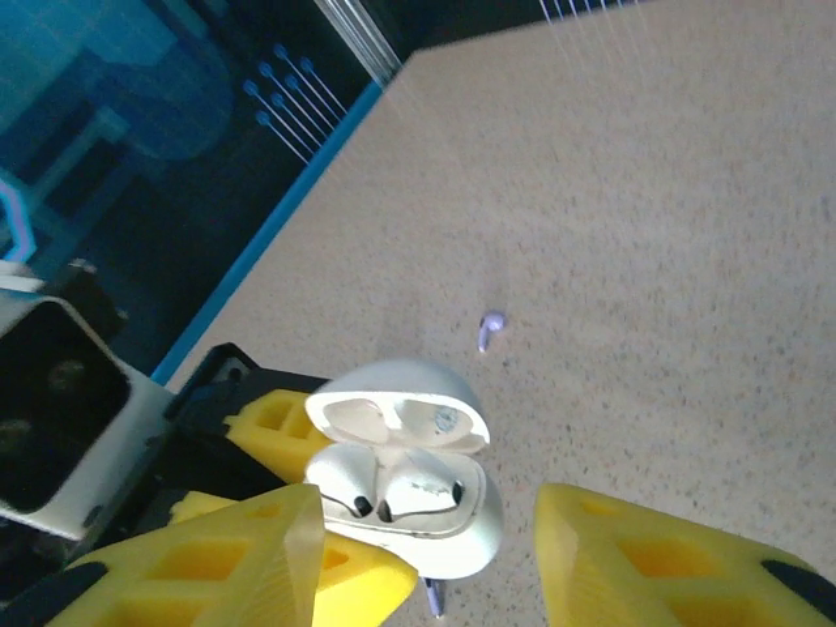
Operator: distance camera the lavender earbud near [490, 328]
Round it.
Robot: 40 cm
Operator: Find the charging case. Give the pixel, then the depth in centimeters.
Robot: [451, 529], 10 cm
